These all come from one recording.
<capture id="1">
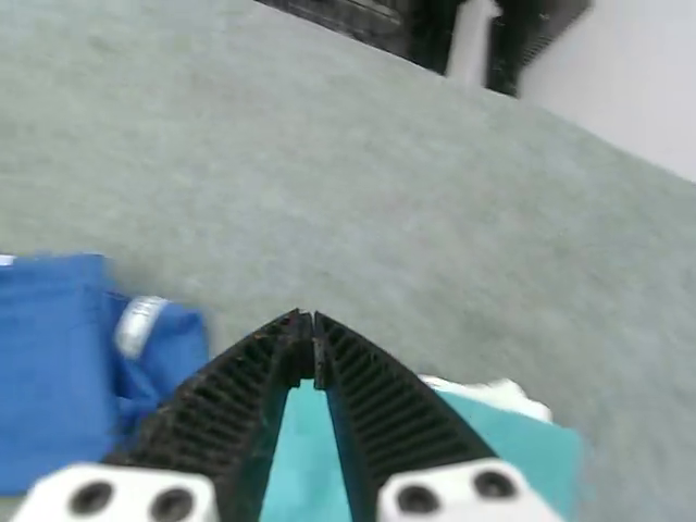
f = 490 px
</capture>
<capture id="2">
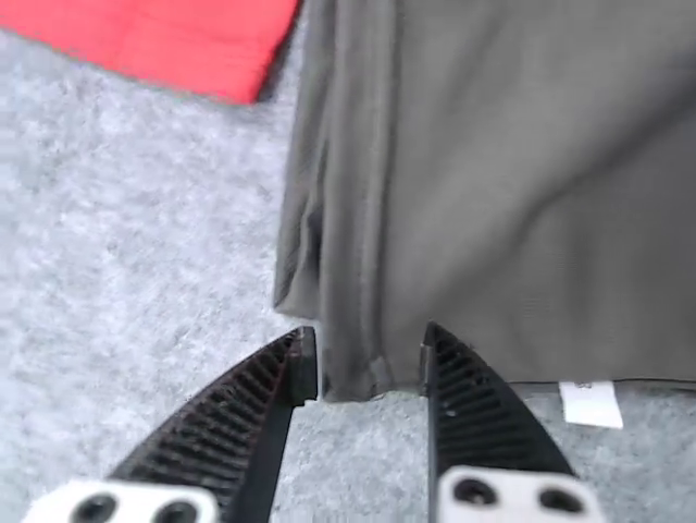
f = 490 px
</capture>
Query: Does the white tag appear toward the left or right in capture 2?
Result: Right.
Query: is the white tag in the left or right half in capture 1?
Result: Left.
